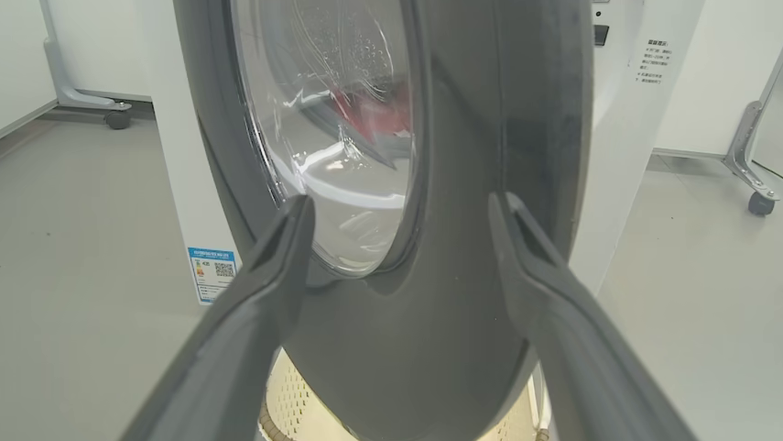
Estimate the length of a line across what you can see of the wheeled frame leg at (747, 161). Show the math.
Real size ≈ 23.1 cm
Edge pixels: (740, 120), (756, 214)
Apparent size = sqrt((756 - 740)^2 + (214 - 120)^2) = 95 px
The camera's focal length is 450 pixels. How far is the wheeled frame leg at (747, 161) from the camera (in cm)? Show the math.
Distance from the camera = focal length * real size / apparent size = 450 * 23.1 / 95 = 109.4 cm
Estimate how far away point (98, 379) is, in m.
0.515
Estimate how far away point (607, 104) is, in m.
0.478
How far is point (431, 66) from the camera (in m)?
0.146
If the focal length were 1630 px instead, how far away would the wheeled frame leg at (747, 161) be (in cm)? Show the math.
Distance from the camera = focal length * real size / apparent size = 1630 * 23.1 / 95 = 396.3 cm
